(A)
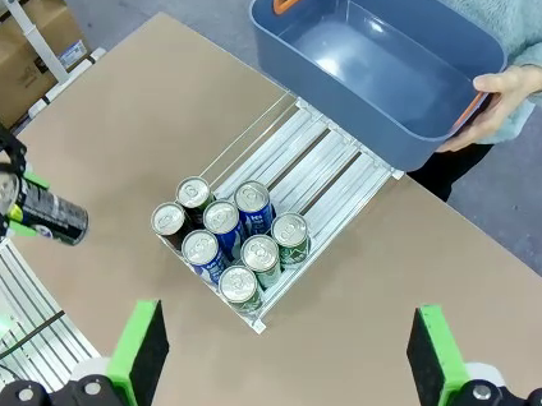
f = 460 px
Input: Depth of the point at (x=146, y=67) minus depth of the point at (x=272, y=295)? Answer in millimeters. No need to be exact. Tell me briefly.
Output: Roughly 215 mm.
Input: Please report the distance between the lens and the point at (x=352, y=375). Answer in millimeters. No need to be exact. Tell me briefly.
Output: About 682 mm.
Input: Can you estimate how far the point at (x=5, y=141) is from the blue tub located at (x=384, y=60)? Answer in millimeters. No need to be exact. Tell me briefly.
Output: Roughly 517 mm in a straight line.
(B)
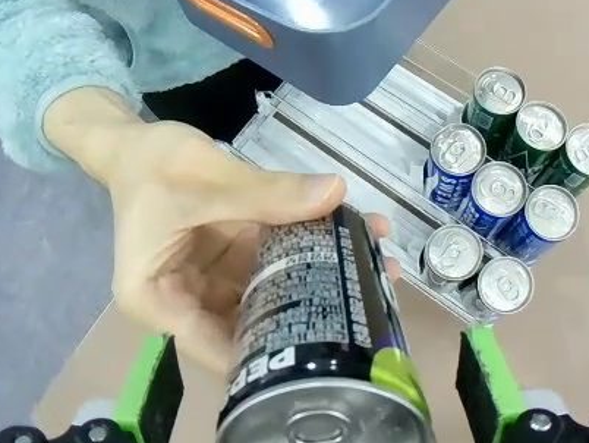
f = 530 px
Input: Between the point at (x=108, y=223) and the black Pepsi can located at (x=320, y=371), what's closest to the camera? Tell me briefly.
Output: The black Pepsi can located at (x=320, y=371) sits closer.
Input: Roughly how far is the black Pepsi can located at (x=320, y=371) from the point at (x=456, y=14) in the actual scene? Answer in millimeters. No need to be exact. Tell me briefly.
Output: Close to 658 mm.
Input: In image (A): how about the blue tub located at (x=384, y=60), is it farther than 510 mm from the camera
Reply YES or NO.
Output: YES
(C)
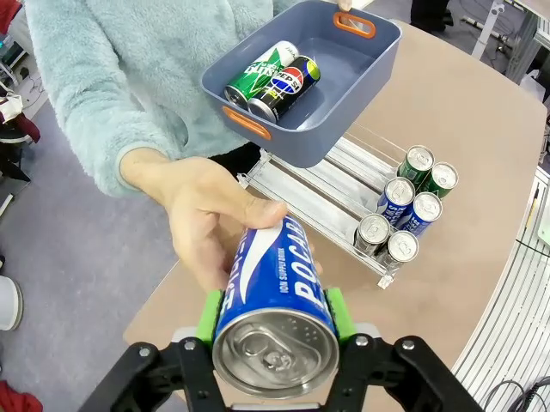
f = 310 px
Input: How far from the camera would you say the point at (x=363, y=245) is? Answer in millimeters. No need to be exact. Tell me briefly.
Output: Depth: 519 mm.
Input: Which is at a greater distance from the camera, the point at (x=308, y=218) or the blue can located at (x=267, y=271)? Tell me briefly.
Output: The point at (x=308, y=218) lies farther out.
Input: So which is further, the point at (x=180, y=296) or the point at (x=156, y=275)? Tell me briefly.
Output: That would be the point at (x=156, y=275).
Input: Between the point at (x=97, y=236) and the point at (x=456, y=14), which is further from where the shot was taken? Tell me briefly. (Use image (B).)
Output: The point at (x=97, y=236) is the more distant one.
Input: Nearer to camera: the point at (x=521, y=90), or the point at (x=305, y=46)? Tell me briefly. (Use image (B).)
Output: The point at (x=305, y=46) is nearer.
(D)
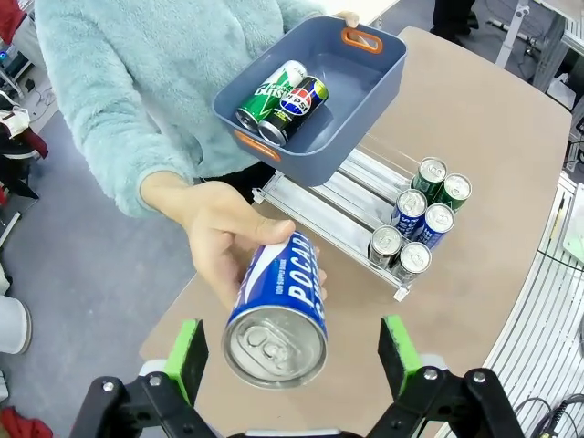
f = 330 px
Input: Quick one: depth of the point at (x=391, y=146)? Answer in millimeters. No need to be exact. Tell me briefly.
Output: That's 726 mm.
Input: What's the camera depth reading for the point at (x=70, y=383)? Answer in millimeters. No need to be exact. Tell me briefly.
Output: The point at (x=70, y=383) sits about 1455 mm away.
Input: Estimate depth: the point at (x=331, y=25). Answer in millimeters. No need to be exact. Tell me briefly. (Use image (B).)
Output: 381 mm from the camera.
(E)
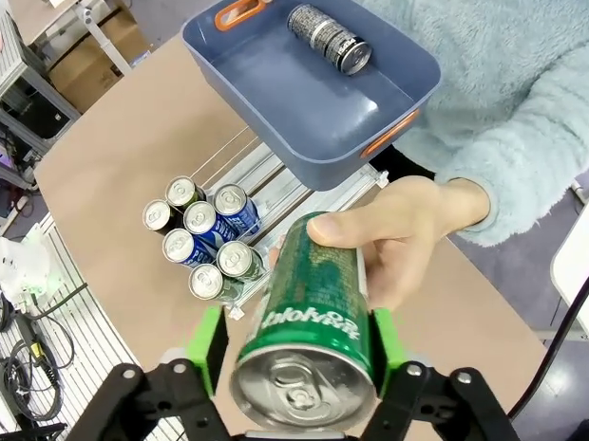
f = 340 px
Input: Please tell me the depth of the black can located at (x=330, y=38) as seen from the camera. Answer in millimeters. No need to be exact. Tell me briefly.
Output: Roughly 380 mm.
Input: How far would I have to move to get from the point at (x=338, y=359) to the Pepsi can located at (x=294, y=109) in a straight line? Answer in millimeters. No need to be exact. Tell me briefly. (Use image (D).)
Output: 453 mm or so.
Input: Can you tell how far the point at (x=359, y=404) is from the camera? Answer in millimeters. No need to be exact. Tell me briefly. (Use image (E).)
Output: It's roughly 104 mm from the lens.
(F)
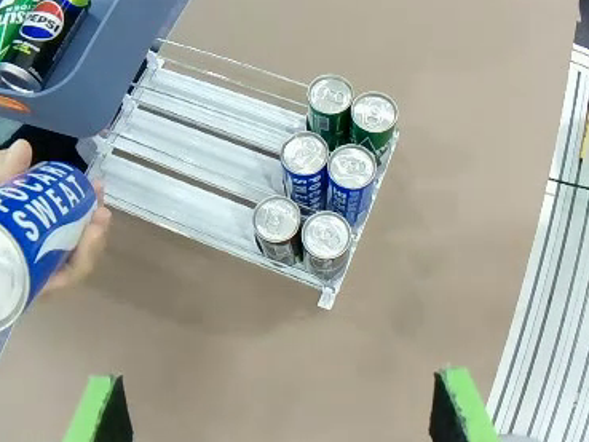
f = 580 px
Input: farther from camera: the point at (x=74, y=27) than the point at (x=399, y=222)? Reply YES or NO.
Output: NO
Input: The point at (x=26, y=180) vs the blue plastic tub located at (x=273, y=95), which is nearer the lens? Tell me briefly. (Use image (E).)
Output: Closer: the blue plastic tub located at (x=273, y=95)
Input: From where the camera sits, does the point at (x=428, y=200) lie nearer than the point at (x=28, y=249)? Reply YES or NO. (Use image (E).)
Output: YES
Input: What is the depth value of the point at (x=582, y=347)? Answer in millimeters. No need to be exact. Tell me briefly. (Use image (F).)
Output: Depth: 791 mm.
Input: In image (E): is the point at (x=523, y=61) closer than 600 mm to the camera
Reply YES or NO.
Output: YES
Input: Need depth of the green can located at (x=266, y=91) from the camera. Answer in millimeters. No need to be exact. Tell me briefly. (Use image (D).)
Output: About 482 mm from the camera.
